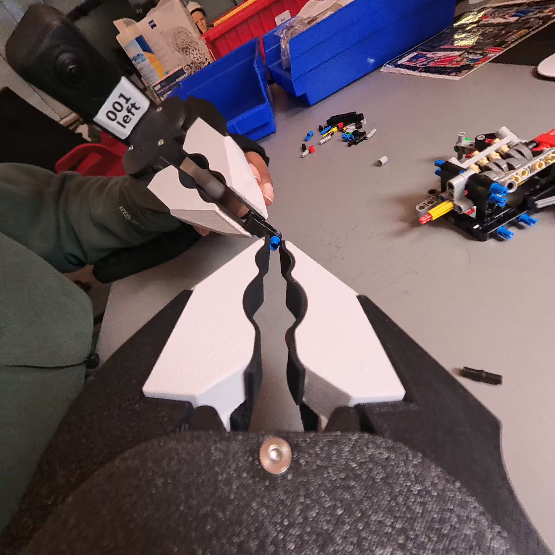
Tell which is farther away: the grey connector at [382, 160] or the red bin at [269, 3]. the red bin
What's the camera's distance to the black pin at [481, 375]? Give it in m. around 0.140 m
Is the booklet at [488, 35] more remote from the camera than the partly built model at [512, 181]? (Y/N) Y
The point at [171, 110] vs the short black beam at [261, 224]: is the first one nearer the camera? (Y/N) N
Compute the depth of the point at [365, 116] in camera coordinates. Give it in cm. around 36.5 cm
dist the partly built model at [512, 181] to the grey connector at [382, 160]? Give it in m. around 0.136 m
